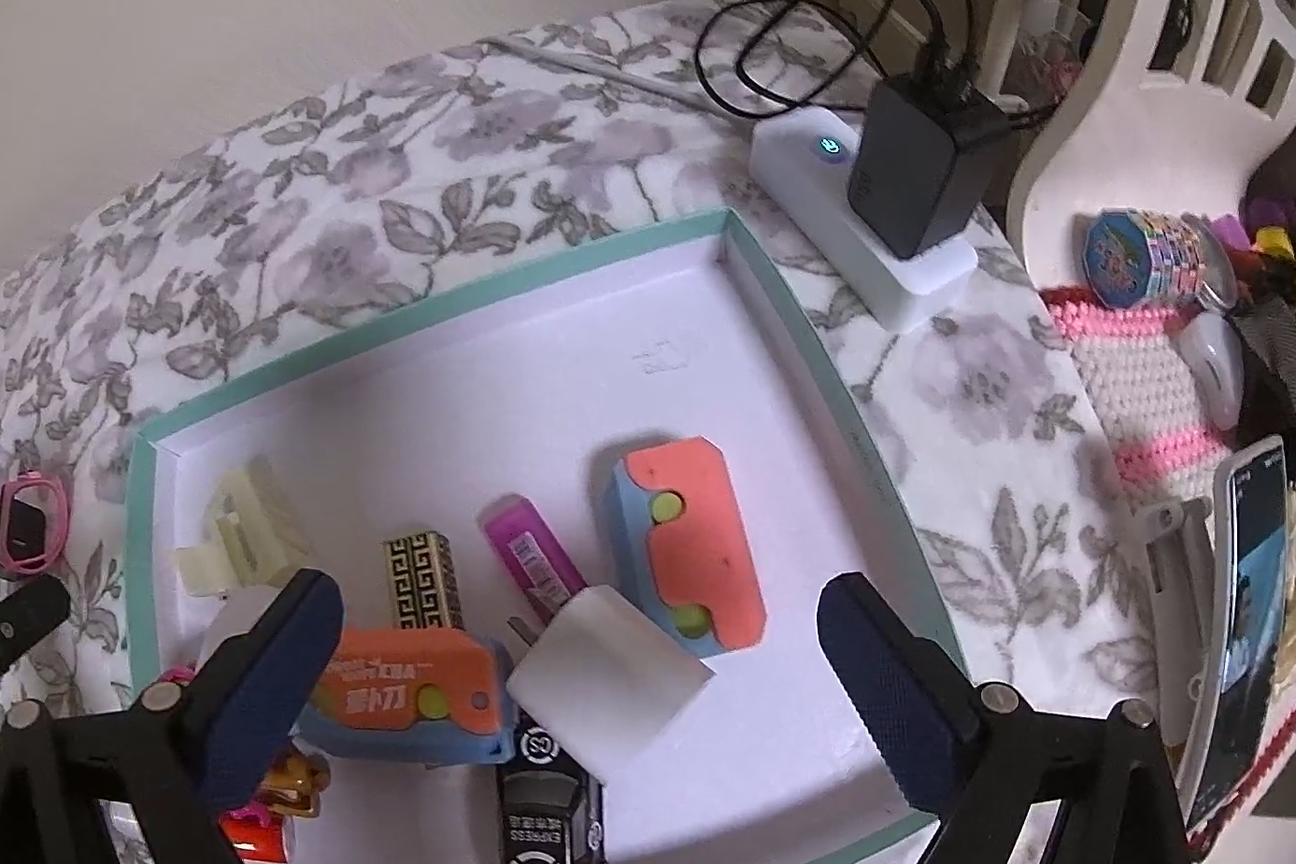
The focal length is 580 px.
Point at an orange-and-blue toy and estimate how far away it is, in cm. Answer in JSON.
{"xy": [691, 543], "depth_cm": 17.0}
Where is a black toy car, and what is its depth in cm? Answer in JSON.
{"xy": [551, 832], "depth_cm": 13.0}
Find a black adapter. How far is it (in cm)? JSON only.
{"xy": [902, 188], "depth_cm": 17.2}
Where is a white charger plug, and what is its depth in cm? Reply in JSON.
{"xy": [603, 673], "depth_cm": 13.9}
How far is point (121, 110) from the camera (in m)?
0.34
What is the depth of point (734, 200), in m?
0.25
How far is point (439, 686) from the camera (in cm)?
14.5
